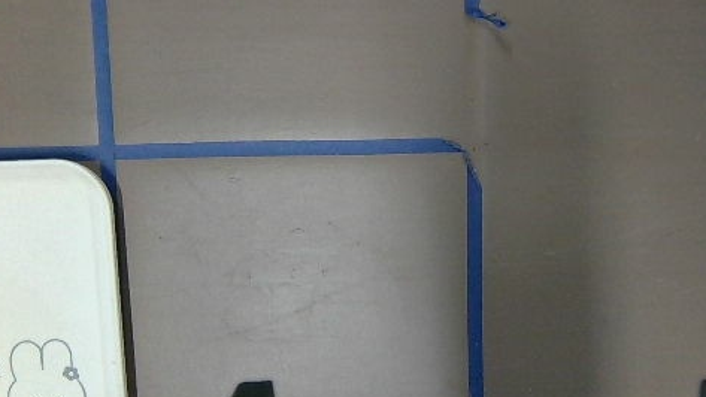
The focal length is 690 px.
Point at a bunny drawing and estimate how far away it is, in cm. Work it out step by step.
Position in the image: (45, 393)
Edges: (11, 385), (81, 383)
Size in the image = √((81 − 11)² + (385 − 383)²) = 70 px
True size ≈ 4.8 cm
Depth = focal length × true size ÷ size in the image = 690 × 4.8 ÷ 70 = 47.3 cm
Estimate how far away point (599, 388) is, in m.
0.475
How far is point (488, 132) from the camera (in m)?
0.457
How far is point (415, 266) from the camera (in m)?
0.465
